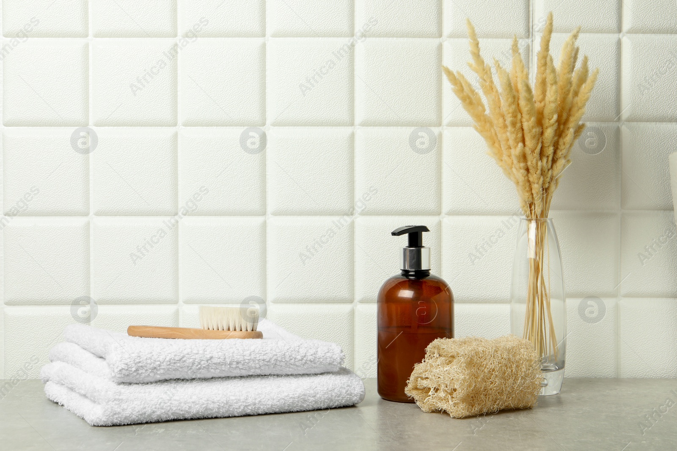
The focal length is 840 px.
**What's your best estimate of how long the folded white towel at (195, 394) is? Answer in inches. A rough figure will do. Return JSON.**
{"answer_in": 12}

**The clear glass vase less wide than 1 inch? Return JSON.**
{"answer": false}

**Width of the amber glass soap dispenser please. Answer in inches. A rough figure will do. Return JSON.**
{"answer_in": 3}

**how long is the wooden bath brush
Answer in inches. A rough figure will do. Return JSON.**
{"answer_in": 5}

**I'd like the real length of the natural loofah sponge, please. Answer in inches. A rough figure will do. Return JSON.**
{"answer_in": 5}

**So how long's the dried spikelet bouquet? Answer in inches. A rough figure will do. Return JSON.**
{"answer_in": 15}

